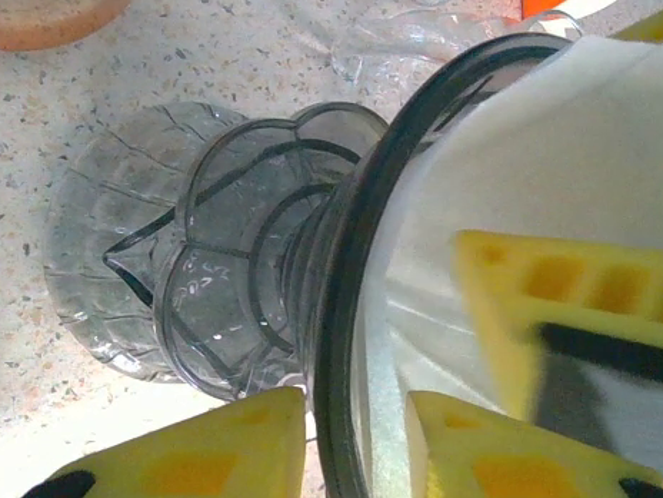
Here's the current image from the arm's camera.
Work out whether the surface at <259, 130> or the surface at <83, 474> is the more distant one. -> Probably the surface at <259, 130>.
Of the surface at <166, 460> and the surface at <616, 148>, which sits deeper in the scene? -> It would be the surface at <616, 148>.
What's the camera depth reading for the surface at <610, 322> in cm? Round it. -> It's 9 centimetres away.
